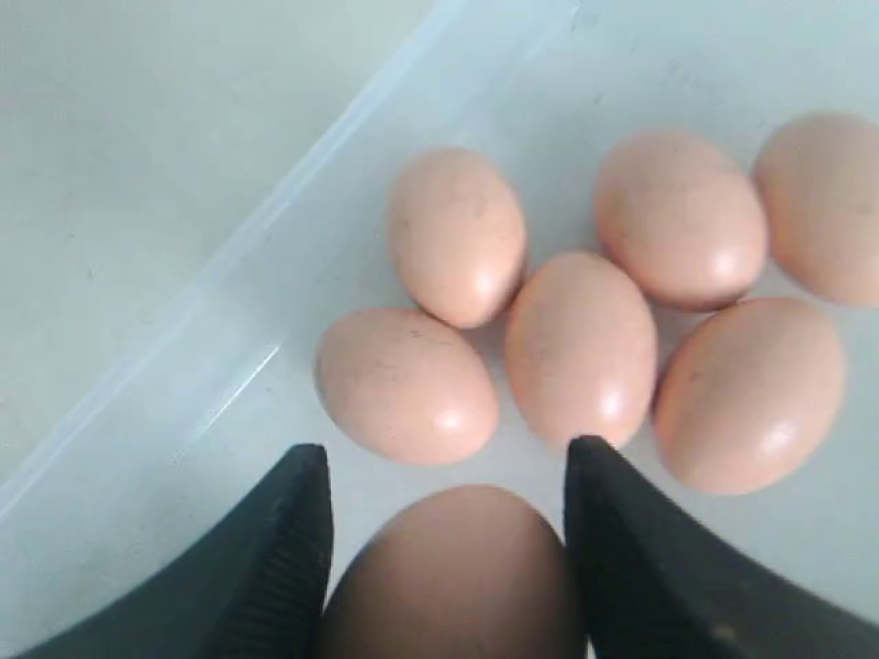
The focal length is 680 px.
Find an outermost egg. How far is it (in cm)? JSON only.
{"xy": [824, 206], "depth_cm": 18.1}
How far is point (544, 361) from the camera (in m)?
0.18
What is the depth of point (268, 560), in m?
0.08
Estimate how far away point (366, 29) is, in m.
0.26
